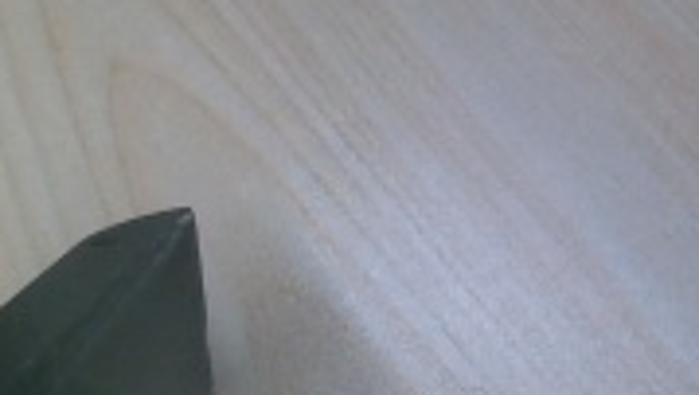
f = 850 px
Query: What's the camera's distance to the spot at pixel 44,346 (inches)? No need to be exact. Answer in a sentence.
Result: In this image, the depth of the spot at pixel 44,346 is roughly 3in.
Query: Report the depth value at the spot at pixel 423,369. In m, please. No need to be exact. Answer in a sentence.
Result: The range from the camera to the spot at pixel 423,369 is 0.10m.
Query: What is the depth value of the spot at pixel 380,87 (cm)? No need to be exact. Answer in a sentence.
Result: The camera sees the spot at pixel 380,87 at a depth of 12cm.
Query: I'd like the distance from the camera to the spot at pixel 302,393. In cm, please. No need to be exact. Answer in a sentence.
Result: Seen from the camera, the spot at pixel 302,393 lies at a depth of 10cm.
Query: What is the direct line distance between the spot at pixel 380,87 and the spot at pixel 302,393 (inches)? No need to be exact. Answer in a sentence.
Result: The spot at pixel 302,393 lies at a distance from the spot at pixel 380,87 of about 2in.
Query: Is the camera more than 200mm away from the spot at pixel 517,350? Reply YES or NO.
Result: NO
